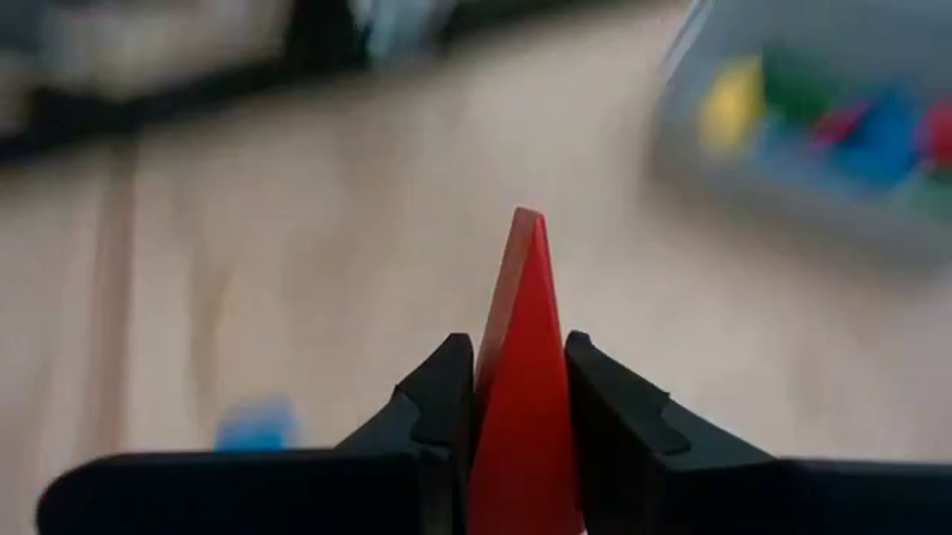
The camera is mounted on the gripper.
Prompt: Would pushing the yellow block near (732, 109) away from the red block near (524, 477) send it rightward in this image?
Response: Yes.

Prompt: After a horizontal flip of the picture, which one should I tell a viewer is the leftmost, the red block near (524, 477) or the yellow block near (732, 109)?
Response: The yellow block.

